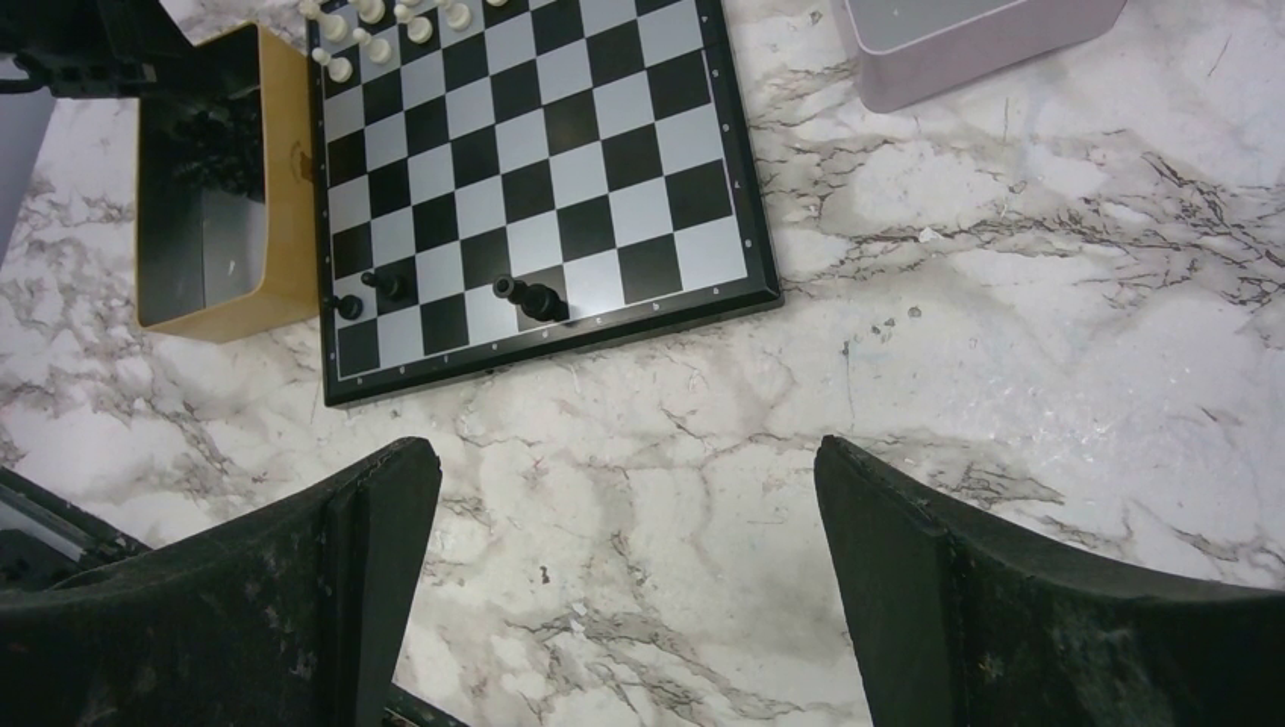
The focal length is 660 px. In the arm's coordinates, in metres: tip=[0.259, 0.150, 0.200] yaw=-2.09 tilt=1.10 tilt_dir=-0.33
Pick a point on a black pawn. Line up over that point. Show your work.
Black pawn: at (537, 299)
Where the gripper would land: (768, 476)
Gap right in the image ≈ -0.114 m
Gap up in the image ≈ 0.094 m
Image right, in the arm's axes = (cos(yaw), sin(yaw)) = (cos(-2.09), sin(-2.09)) = (-0.496, -0.868)
Image up, in the arm's axes = (-sin(yaw), cos(yaw)) = (0.868, -0.496)
Move = gap right · image right + gap up · image up = -0.114 · (-0.496, -0.868) + 0.094 · (0.868, -0.496) = (0.138, 0.052) m
Target = tip + move = (0.259, 0.150) + (0.138, 0.052) = (0.397, 0.202) m
Distance to move = √(0.138² + 0.052²) = 0.147 m
Lined up before the move (within 0.02 m)? 0.147 ≥ 0.02, so no
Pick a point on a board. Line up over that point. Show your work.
Board: at (532, 155)
Where the gripper would land: (768, 476)
Gap right in the image ≈ -0.120 m
Gap up in the image ≈ 0.180 m
Image right, in the arm's axes = (cos(yaw), sin(yaw)) = (cos(-2.09), sin(-2.09)) = (-0.496, -0.868)
Image up, in the arm's axes = (-sin(yaw), cos(yaw)) = (0.868, -0.496)
Move = gap right · image right + gap up · image up = -0.120 · (-0.496, -0.868) + 0.180 · (0.868, -0.496) = (0.216, 0.015) m
Target = tip + move = (0.259, 0.150) + (0.216, 0.015) = (0.475, 0.165) m
Distance to move = √(0.216² + 0.015²) = 0.217 m
Lined up before the move (within 0.02 m)? 0.217 ≥ 0.02, so no
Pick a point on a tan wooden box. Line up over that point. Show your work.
Tan wooden box: at (225, 246)
Where the gripper would land: (768, 476)
Gap right in the image ≈ -0.379 m
Gap up in the image ≈ 0.167 m
Image right, in the arm's axes = (cos(yaw), sin(yaw)) = (cos(-2.09), sin(-2.09)) = (-0.496, -0.868)
Image up, in the arm's axes = (-sin(yaw), cos(yaw)) = (0.868, -0.496)
Move = gap right · image right + gap up · image up = -0.379 · (-0.496, -0.868) + 0.167 · (0.868, -0.496) = (0.333, 0.246) m
Target = tip + move = (0.259, 0.150) + (0.333, 0.246) = (0.592, 0.396) m
Distance to move = √(0.333² + 0.246²) = 0.414 m
Lined up before the move (within 0.02 m)? 0.414 ≥ 0.02, so no
